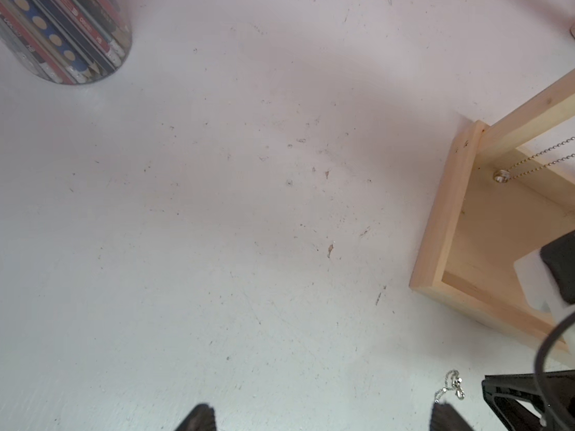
Let me check the distance from pixel (82, 382) to pixel (14, 153).
Options: 8.0 centimeters | 15.8 centimeters
Answer: 15.8 centimeters
how far is pixel (231, 201) from pixel (569, 104) in real life
Options: 13.9 centimeters | 43.3 centimeters | 24.6 centimeters | 7.9 centimeters
Answer: 24.6 centimeters
If I'm looking through this camera, how far away is pixel (14, 153)?
Options: 18.5 centimeters | 26.8 centimeters | 12.7 centimeters
Answer: 26.8 centimeters
how far away is pixel (569, 104) from the camera in this shot
Options: 21.2 centimeters | 44.6 centimeters
Answer: 21.2 centimeters
does pixel (231, 201) exceed 54 centimeters in distance from the camera
Options: No | Yes
Answer: No
Determine the distance from pixel (267, 211) to pixel (516, 121).
Options: 12.8 centimeters | 20.4 centimeters | 5.1 centimeters | 8.1 centimeters
Answer: 20.4 centimeters
